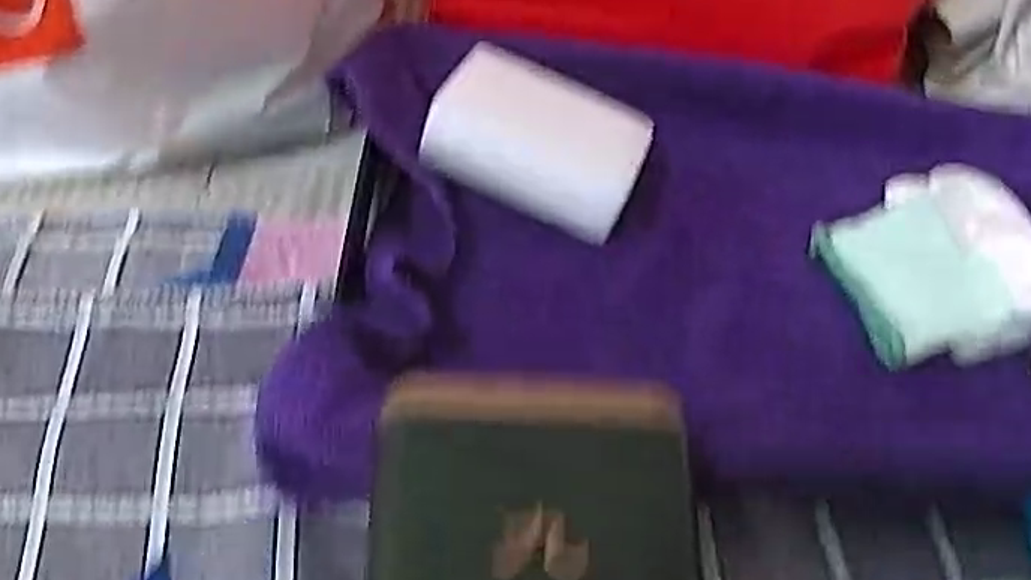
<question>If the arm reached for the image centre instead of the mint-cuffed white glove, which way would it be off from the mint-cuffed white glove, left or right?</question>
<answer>left</answer>
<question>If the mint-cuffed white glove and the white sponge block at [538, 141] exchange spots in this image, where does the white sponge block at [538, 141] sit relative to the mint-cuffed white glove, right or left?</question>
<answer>right</answer>
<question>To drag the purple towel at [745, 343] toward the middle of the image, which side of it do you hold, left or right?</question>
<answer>left</answer>
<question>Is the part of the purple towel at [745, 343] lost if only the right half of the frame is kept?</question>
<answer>no</answer>
